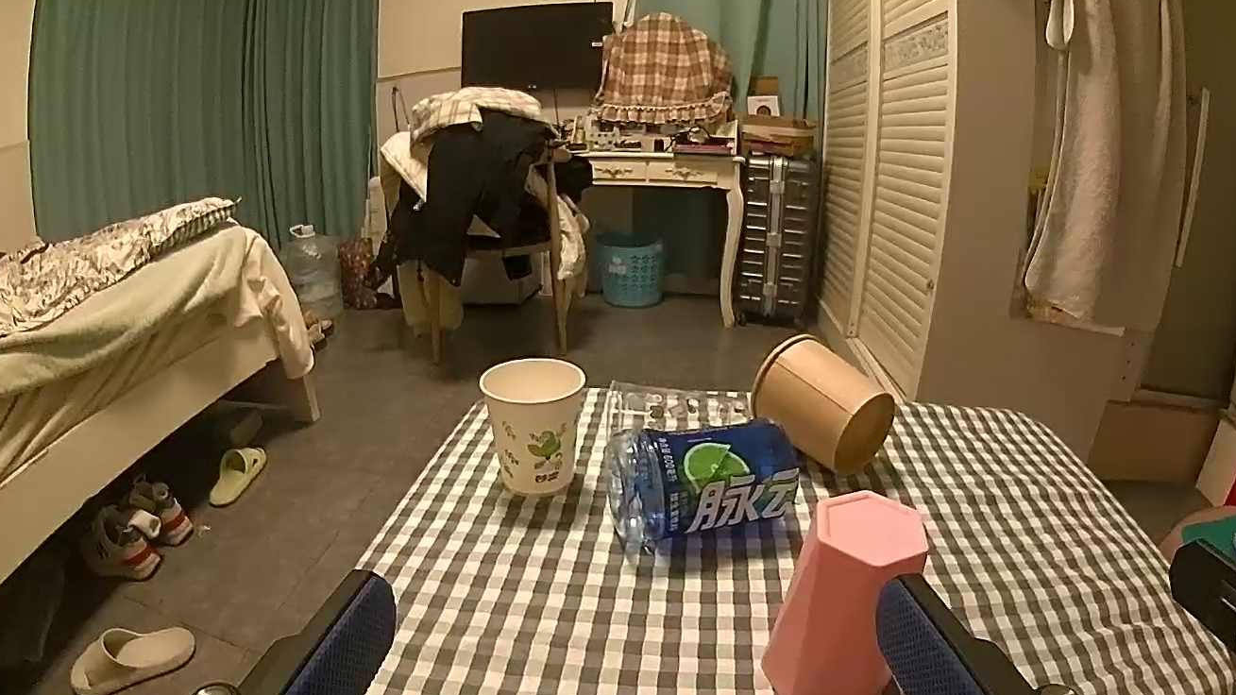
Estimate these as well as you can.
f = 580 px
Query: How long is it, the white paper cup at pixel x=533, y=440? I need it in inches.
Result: 4 in
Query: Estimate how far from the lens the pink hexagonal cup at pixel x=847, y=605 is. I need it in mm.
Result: 208 mm
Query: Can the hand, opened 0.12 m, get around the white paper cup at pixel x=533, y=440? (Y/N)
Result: Y
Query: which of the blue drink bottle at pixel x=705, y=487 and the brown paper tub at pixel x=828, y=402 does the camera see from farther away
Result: The brown paper tub
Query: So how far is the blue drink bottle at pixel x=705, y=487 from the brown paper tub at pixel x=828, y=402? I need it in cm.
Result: 13 cm
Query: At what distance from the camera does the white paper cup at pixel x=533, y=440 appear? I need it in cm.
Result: 37 cm
